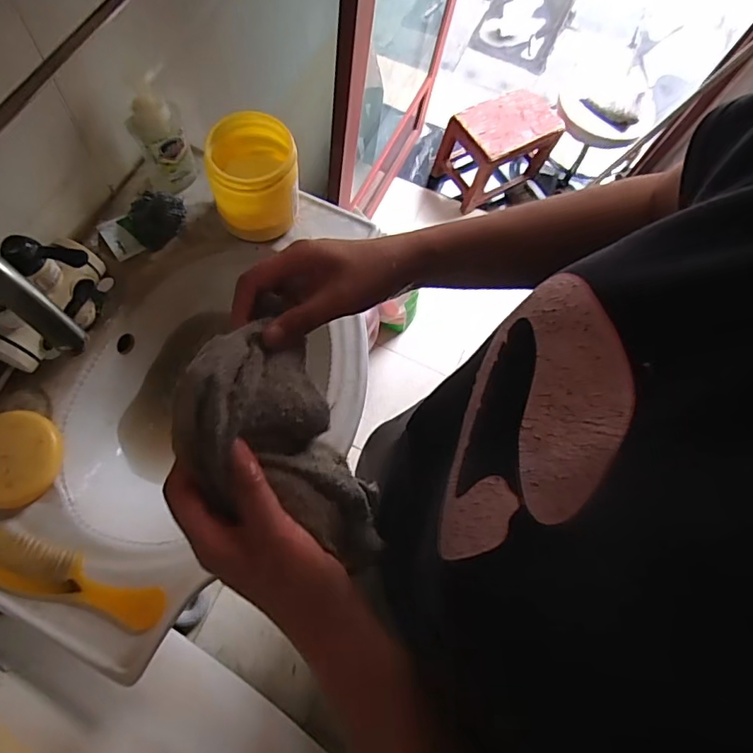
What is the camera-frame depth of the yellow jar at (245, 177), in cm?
65.8
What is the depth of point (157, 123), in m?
0.630
